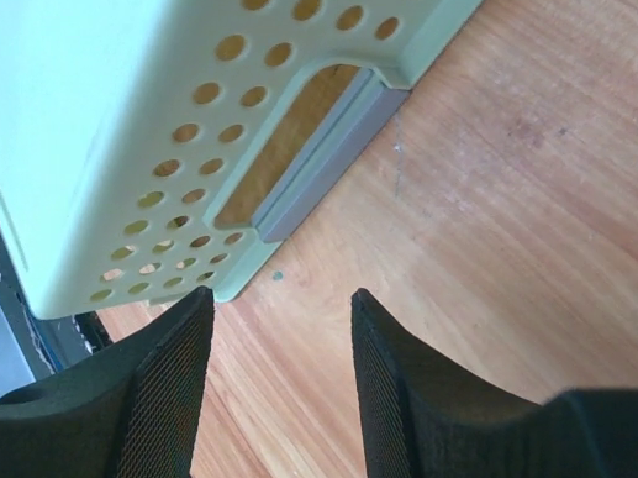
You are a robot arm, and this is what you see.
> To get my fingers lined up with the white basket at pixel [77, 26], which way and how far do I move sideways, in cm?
Left: 5.3 cm
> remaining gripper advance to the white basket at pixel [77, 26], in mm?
48 mm
